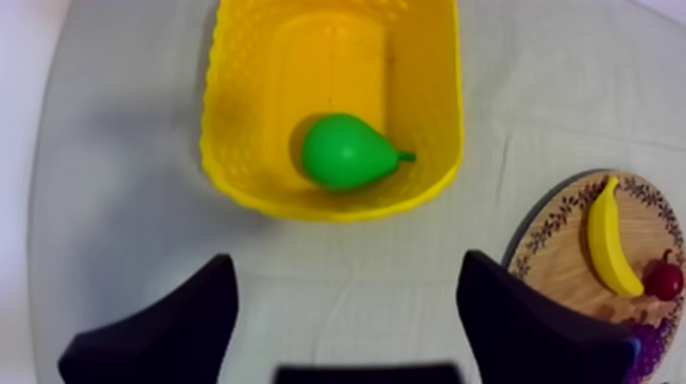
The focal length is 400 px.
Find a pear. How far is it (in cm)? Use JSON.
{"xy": [348, 151], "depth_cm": 32.9}
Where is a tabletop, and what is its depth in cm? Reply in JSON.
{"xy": [121, 235], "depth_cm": 37.1}
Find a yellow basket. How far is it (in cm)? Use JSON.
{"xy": [219, 123], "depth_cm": 28.3}
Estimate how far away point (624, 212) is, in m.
0.399
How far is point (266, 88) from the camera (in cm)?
37.2
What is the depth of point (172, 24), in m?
0.379
